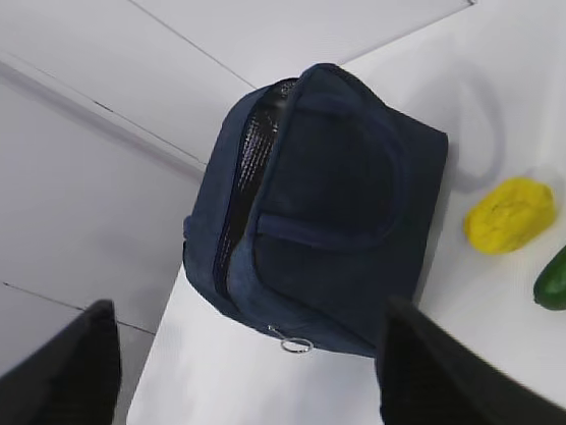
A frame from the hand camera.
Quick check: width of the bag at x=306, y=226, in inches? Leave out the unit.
8.5
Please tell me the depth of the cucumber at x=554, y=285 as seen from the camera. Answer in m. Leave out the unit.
0.341
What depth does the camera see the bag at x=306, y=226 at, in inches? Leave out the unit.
14.6
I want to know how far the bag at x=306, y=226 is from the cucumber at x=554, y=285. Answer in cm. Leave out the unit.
17.1
